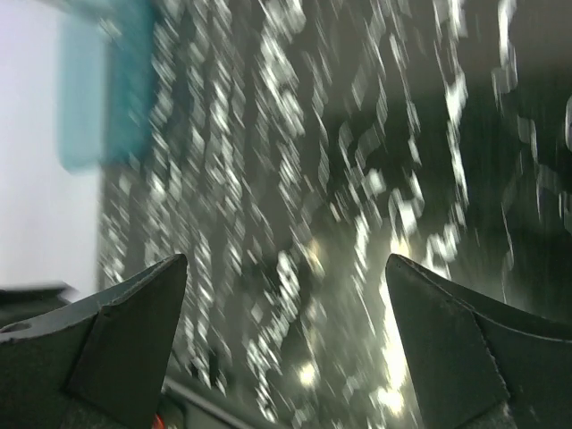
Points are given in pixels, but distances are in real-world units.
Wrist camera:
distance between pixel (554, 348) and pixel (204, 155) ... 51.0 cm
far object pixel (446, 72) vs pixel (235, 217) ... Pixel (235, 217)
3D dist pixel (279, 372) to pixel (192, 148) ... 34.6 cm
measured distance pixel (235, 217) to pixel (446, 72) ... 30.0 cm
